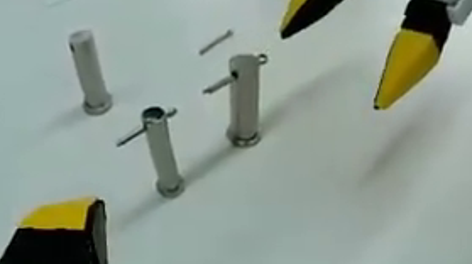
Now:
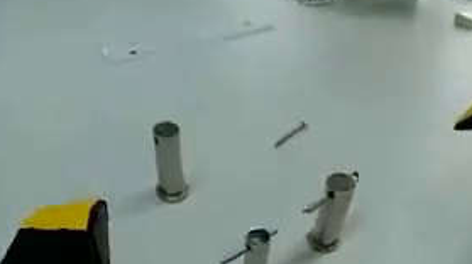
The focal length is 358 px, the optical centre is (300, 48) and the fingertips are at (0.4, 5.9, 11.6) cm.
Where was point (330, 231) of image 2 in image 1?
[246, 121]
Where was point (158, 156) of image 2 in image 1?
[77, 68]
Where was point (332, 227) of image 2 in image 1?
[247, 116]
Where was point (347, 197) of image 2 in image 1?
[254, 77]
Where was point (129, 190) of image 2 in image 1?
[59, 111]
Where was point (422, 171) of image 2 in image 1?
[345, 68]
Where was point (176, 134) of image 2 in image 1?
[91, 41]
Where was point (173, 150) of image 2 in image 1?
[89, 58]
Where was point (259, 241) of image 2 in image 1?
[155, 119]
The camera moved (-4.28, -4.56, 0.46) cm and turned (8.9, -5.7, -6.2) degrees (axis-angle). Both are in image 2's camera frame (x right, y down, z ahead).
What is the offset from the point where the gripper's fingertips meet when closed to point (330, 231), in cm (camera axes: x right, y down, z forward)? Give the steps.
Same point in image 1: (246, 121)
Lens distortion: too large to triangulate
Estimated depth ≈ 22.6 cm
Right of the camera ≈ 2.1 cm
Down from the camera ≈ 12.8 cm
Offset = (right, down, depth) - fingertips = (2.1, 12.8, 22.6) - (0.4, 5.9, 11.6) = (1.7, 6.9, 11.0) cm
If I closed now, would that point be between the fingertips? no
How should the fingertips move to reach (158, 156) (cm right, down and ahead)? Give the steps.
Same point in image 1: (77, 68)
Lens distortion: too large to triangulate
Estimated depth ≈ 23.7 cm
Right of the camera ≈ -10.4 cm
Down from the camera ≈ 7.9 cm
Offset = (right, down, depth) - fingertips = (-10.4, 7.9, 23.7) - (0.4, 5.9, 11.6) = (-10.8, 2.0, 12.1) cm
If I closed now, would that point be between the fingertips? no
